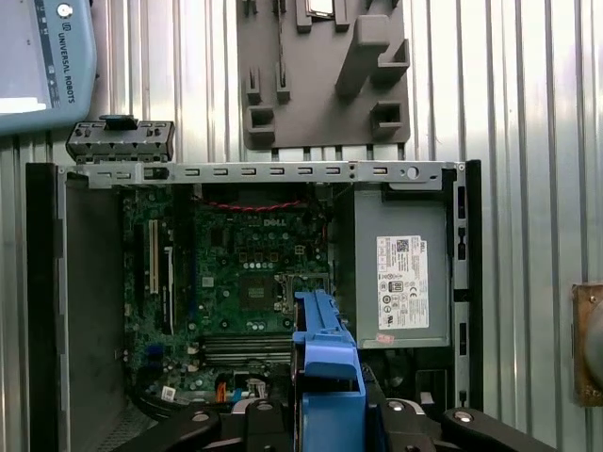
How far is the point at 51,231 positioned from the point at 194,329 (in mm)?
206

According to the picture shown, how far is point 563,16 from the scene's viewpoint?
0.48 metres

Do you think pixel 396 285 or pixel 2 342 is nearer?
pixel 396 285

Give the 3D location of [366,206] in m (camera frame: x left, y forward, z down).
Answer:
(-0.054, 0.310, -0.020)

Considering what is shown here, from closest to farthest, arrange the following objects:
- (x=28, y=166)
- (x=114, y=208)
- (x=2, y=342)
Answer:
1. (x=28, y=166)
2. (x=114, y=208)
3. (x=2, y=342)

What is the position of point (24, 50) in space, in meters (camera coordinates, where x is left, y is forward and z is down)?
(0.317, 0.422, -0.206)

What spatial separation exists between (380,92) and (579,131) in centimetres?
26.7

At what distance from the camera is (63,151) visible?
45.4 cm

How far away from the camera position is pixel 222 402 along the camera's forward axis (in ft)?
1.36

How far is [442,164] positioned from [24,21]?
48.3cm

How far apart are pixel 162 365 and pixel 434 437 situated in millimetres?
401

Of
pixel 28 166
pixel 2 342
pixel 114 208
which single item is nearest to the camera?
pixel 28 166

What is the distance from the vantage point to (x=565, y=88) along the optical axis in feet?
1.57

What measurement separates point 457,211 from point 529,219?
0.786 feet

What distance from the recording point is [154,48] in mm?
457

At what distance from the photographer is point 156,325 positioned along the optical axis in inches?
17.37

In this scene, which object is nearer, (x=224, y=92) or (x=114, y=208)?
(x=114, y=208)

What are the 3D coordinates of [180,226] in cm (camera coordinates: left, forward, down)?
(12.8, 39.3, -0.4)

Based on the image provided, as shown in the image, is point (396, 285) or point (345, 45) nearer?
point (396, 285)

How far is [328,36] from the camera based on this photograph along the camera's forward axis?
0.46m

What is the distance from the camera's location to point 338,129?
0.46m

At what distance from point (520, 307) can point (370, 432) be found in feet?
1.44

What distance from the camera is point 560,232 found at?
47.6 cm
